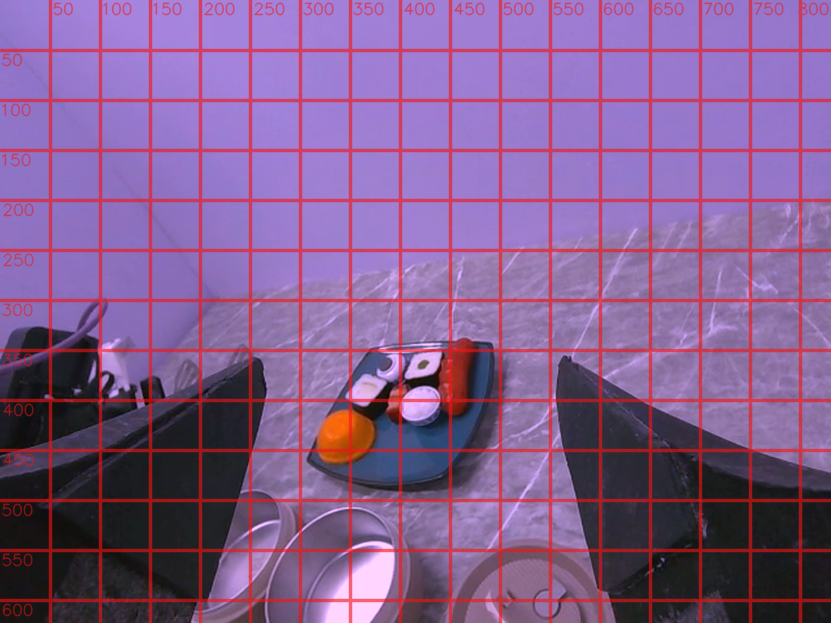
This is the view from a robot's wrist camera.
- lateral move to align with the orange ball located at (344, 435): 77 millimetres to the left
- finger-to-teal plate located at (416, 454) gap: 364 millimetres
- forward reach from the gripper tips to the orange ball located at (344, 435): 149 millimetres
